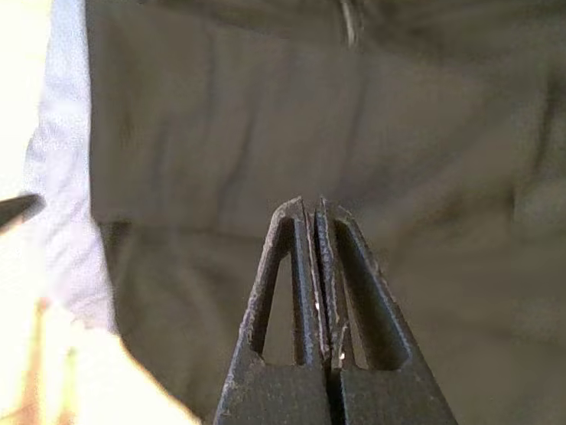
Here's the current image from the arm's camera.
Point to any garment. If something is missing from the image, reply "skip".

(427, 184)

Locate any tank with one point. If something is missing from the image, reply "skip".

skip

